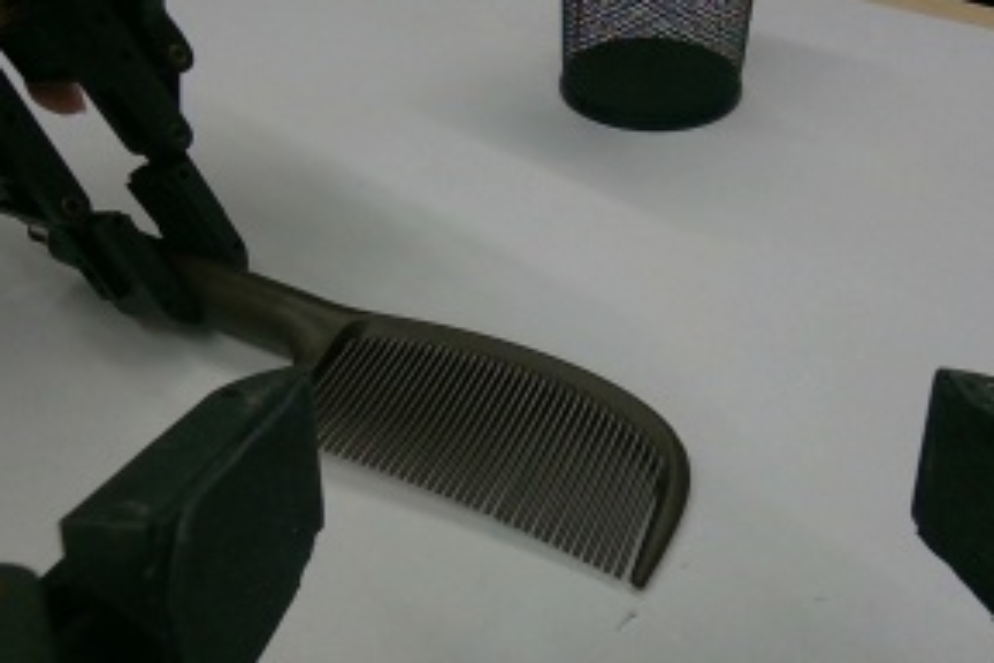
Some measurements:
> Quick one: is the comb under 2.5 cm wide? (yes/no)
no
